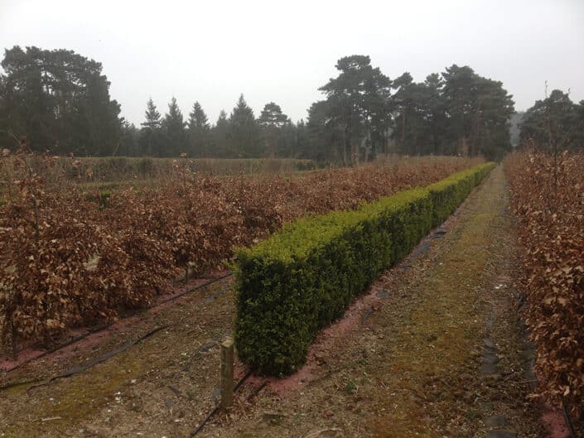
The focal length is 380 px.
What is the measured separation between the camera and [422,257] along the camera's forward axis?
8.61 meters

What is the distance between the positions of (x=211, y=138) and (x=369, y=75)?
62.0 feet

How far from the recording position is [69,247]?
440cm

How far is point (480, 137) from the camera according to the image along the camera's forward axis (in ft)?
178

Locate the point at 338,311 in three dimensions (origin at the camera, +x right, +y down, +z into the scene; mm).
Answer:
(625, 1249, 5148)

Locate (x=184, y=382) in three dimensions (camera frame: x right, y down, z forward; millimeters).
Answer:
(-1084, 1643, 3850)

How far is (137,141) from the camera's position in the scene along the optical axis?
3684cm

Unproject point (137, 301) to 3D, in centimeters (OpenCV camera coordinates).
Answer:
(-225, 121, 558)

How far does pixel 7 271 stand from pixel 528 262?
6197 mm

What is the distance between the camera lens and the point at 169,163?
1252cm

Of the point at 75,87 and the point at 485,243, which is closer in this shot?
the point at 485,243

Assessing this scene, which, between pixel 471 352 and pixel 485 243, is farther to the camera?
pixel 485 243

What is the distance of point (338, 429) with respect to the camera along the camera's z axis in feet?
10.3

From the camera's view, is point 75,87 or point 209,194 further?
point 75,87

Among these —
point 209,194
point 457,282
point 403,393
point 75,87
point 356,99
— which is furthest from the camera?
point 356,99

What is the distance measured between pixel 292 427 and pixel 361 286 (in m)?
3.01

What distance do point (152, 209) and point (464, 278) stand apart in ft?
18.2

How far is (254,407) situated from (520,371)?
2693 millimetres

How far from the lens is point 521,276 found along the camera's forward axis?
20.4 ft

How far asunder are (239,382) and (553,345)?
275cm

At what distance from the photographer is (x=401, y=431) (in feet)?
10.1

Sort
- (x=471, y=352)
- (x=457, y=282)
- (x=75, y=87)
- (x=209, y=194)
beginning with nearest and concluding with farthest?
(x=471, y=352), (x=457, y=282), (x=209, y=194), (x=75, y=87)

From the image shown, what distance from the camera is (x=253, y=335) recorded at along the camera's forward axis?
3834 millimetres
